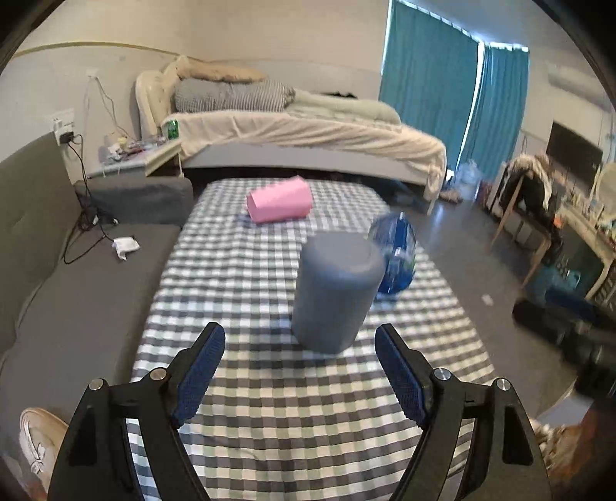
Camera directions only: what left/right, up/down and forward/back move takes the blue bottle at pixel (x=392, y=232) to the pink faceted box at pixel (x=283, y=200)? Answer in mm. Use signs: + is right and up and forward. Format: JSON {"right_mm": -141, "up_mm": 60, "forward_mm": 87}
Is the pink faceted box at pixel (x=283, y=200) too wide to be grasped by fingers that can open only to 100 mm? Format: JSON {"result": false}
